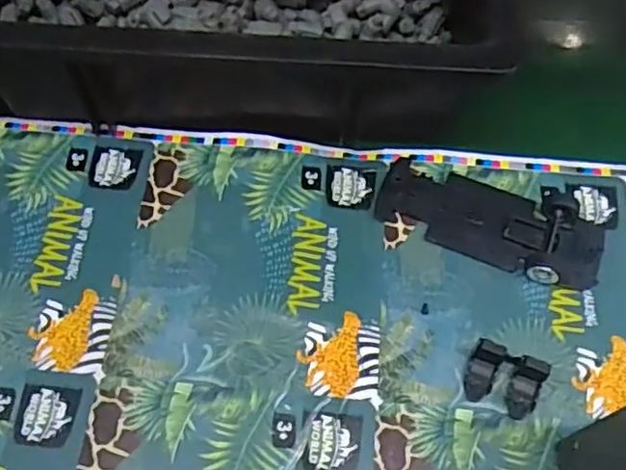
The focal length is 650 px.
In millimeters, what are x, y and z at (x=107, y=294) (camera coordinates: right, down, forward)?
(-110, 32, 344)

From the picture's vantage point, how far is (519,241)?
1.175ft

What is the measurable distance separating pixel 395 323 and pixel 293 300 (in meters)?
0.055

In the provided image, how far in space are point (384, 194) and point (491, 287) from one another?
0.260 ft

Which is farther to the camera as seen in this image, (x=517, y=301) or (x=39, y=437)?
(x=517, y=301)

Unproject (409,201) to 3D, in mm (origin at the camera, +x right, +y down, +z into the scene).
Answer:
(55, -19, 370)

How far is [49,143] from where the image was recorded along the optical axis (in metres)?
0.385

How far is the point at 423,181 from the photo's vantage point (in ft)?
1.228

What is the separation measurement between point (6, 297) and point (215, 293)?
11.0 centimetres

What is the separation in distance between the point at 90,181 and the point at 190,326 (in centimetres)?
10.9

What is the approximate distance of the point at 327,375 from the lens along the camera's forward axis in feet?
1.071

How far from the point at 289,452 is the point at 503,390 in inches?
4.35

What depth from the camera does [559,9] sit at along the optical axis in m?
0.475

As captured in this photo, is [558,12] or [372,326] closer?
[372,326]

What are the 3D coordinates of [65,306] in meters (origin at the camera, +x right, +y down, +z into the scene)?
(-0.130, 0.038, 0.340)

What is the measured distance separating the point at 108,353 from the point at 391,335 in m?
0.146

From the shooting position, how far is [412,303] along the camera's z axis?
1.136 ft

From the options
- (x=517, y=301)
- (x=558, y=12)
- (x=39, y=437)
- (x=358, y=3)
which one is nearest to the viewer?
(x=39, y=437)

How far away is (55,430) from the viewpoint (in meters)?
0.315

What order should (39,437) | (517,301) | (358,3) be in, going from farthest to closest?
(358,3), (517,301), (39,437)

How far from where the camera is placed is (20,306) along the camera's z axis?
1.116 feet

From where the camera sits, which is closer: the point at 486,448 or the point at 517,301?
the point at 486,448

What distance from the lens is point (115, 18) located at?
39.6 centimetres
